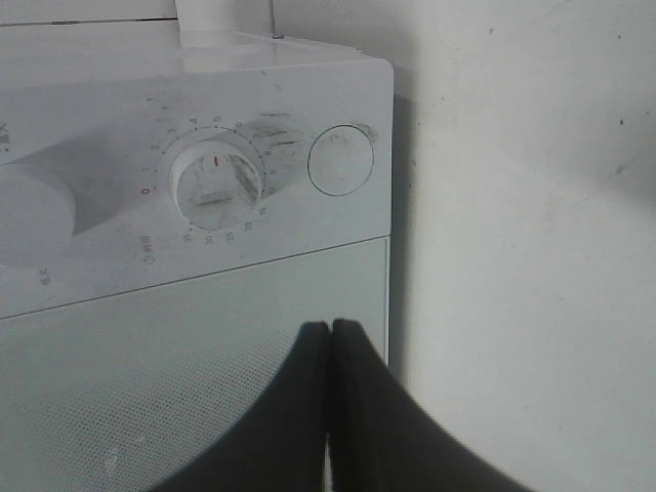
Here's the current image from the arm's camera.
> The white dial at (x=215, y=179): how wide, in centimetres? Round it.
~4 centimetres
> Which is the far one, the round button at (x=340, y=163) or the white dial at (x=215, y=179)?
the round button
